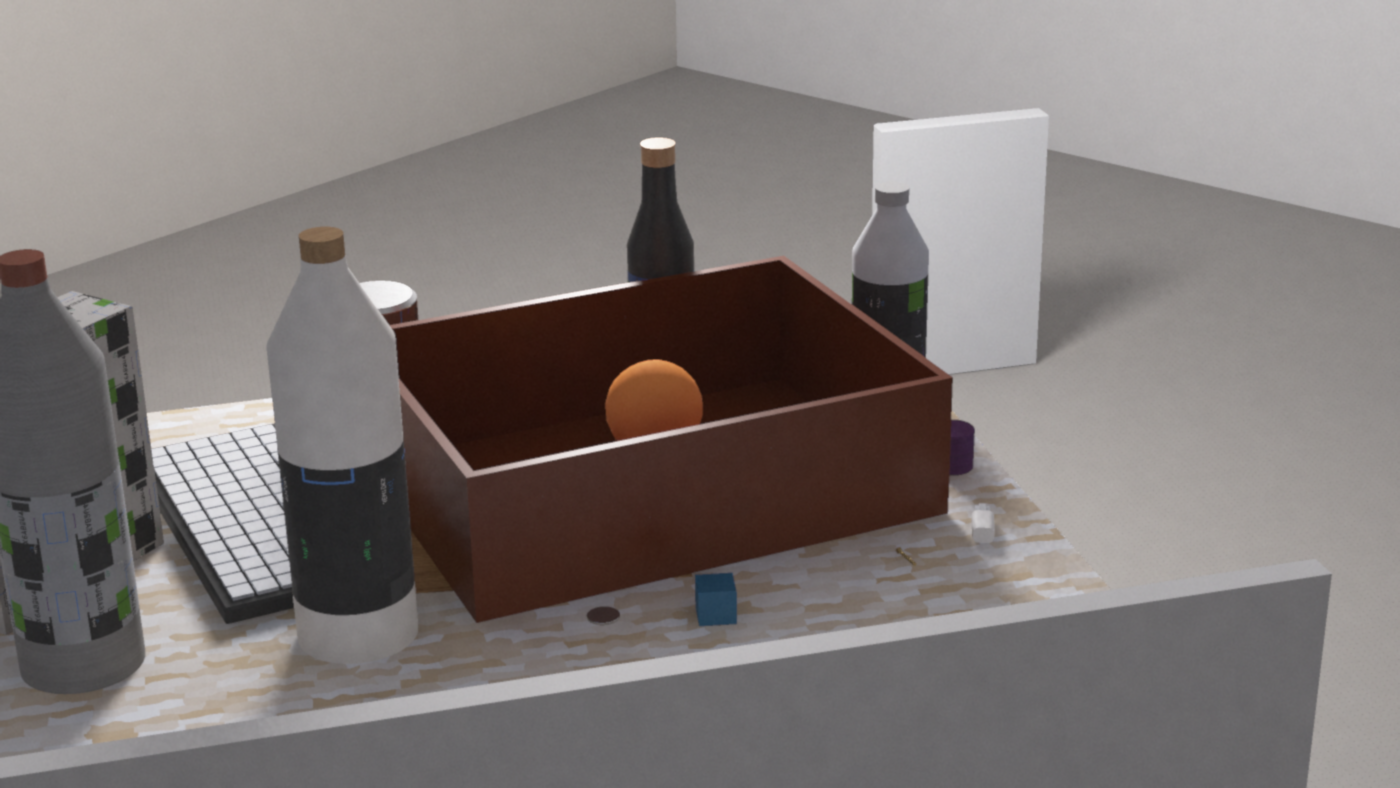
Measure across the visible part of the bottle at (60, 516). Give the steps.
Actual span ≈ 31.8 cm
Opposite edges: (23, 249), (85, 692)
Apparent span = √((85 − 23)² + (692 − 249)²) = 447 px
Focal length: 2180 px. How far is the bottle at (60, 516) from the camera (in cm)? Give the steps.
Distance from the camera = focal length × actual span ÷ apparent span = 2180 × 31.8 ÷ 447 = 155.1 cm
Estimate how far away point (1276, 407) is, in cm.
405.0
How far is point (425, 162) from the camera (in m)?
5.452
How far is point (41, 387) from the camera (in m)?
1.434
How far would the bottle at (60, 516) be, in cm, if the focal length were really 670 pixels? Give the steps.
Distance from the camera = focal length × actual span ÷ apparent span = 670 × 31.8 ÷ 447 = 47.7 cm
